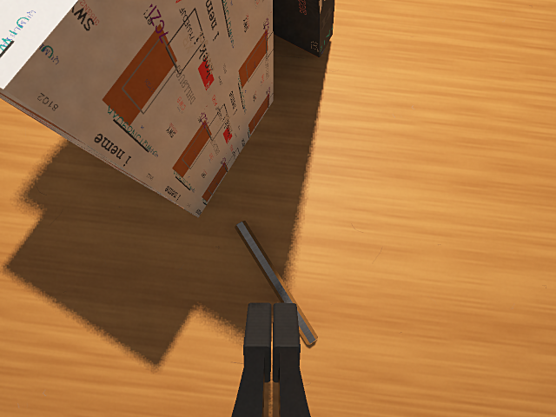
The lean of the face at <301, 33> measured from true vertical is 17°.
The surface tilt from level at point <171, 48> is 90°.
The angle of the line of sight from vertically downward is 11°.
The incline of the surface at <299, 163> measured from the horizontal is 0°.
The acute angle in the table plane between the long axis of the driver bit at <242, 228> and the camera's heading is 36°.
